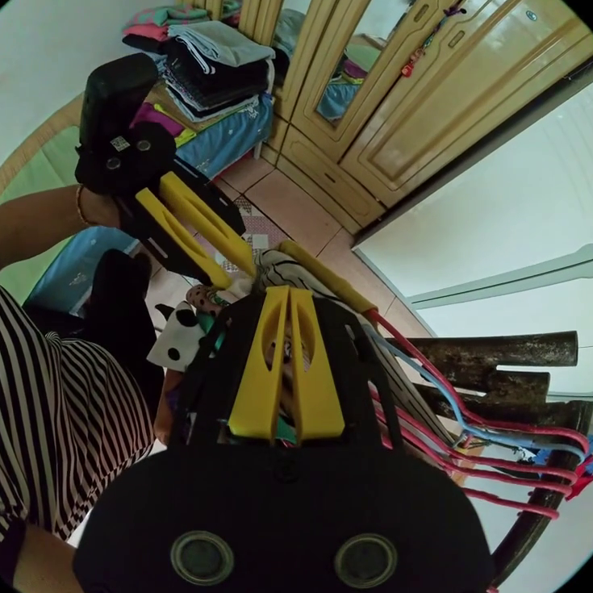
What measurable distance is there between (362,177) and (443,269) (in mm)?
844

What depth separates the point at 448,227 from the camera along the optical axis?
112.9cm

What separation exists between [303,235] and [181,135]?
1178mm

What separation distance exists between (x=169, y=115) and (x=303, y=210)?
1.260m

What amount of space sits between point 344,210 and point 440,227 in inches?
31.78

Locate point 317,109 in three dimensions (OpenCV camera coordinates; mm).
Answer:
(144, -1178, 1146)

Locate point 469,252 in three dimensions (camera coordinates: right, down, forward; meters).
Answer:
(1.062, -0.265, 1.142)

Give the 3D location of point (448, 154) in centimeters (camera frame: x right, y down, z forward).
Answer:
(80.0, -73.7, 89.6)

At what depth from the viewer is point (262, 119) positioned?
1.204m

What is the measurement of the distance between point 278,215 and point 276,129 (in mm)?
697

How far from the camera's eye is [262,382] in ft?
0.234

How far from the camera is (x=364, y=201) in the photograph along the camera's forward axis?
1551 millimetres

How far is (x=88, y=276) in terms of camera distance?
927 millimetres

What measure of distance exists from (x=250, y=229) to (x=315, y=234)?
0.541 meters

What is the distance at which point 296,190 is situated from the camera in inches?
73.85

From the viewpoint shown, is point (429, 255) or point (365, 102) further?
point (429, 255)

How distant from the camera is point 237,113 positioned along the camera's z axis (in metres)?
1.063

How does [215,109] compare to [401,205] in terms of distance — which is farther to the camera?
[401,205]

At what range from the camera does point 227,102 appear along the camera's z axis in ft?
3.254

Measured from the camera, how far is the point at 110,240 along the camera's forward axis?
912 mm

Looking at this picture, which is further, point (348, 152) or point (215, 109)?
point (348, 152)
